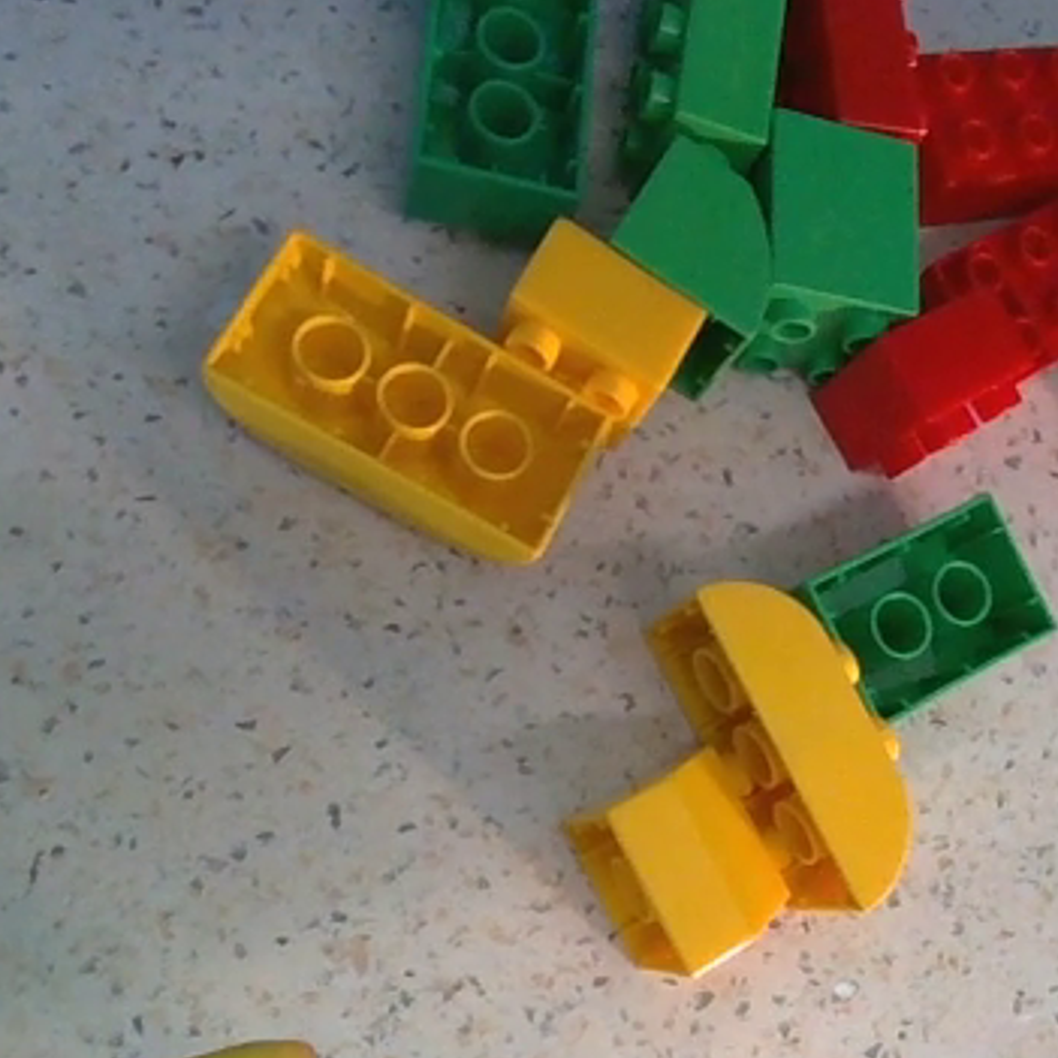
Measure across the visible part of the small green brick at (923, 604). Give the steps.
True size ≈ 3.1 cm
Opposite edges: (890, 539), (962, 679)
Size in pixels = √((962 - 890)² + (679 - 539)²) = 157 px
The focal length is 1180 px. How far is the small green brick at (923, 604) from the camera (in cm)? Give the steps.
Depth = focal length × true size / size in pixels = 1180 × 3.1 / 157 = 23.3 cm
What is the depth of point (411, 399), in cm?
20.7
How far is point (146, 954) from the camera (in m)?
0.19
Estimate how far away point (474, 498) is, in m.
0.20
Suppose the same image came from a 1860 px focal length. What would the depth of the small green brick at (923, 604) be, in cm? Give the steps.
Depth = focal length × true size / size in pixels = 1860 × 3.1 / 157 = 36.7 cm
